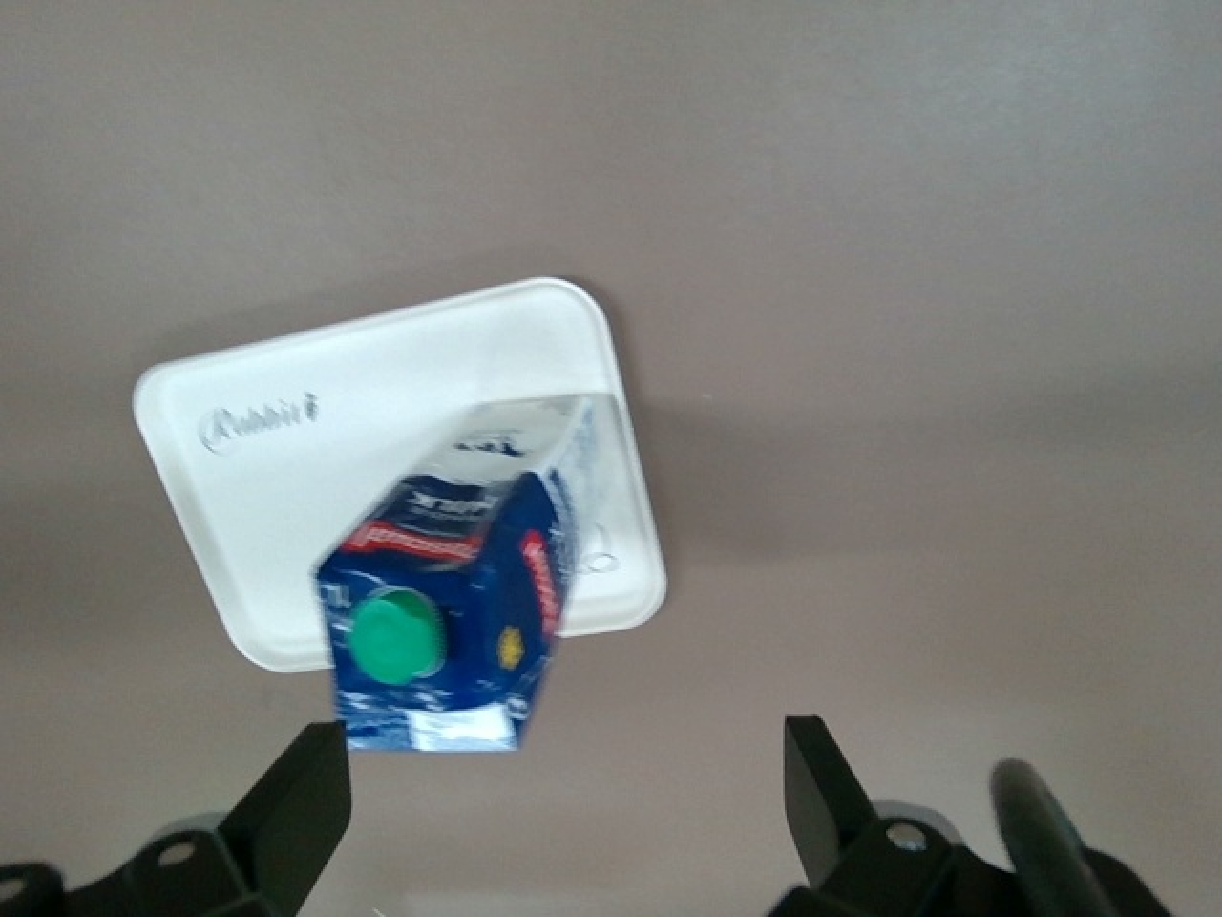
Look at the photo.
the green cap distance from viewpoint - 25.1cm.
width (the green cap) - 3.4cm.
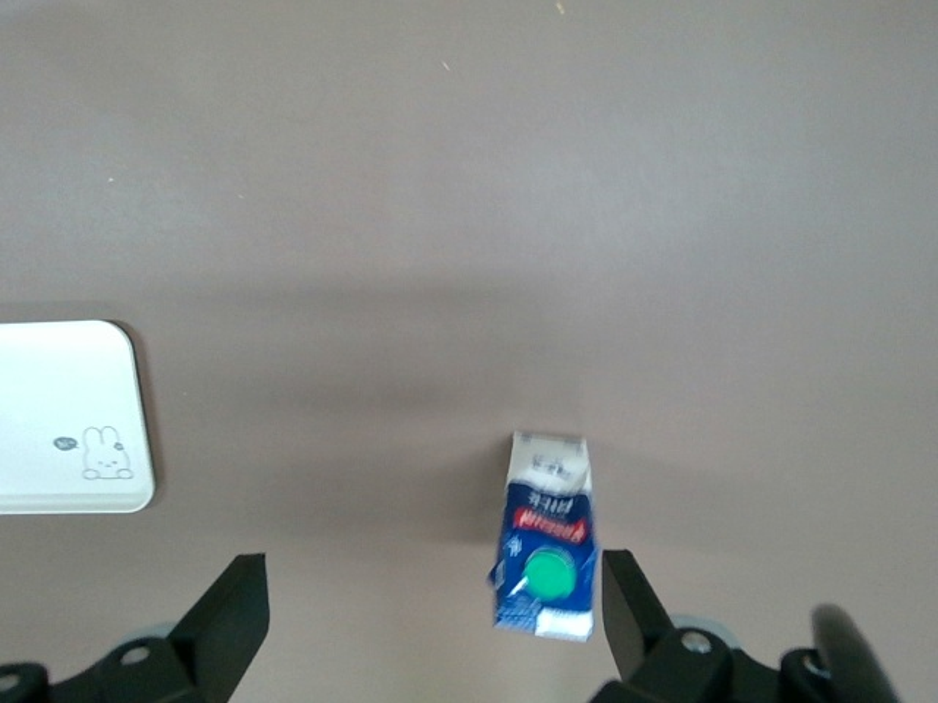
the milk distance from viewpoint - 41.8cm.
width (the milk) - 7.1cm.
